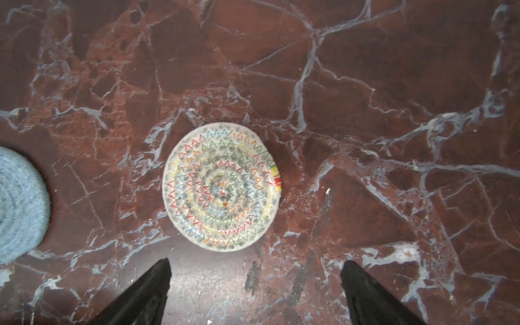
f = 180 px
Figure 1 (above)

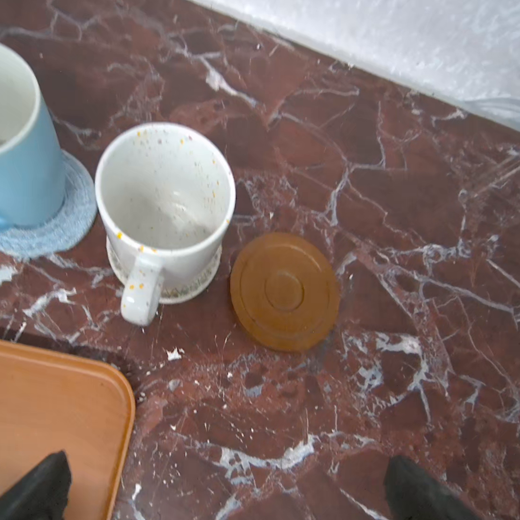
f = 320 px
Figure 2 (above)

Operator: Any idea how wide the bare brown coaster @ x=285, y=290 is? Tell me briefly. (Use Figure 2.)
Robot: Maybe 111 mm.
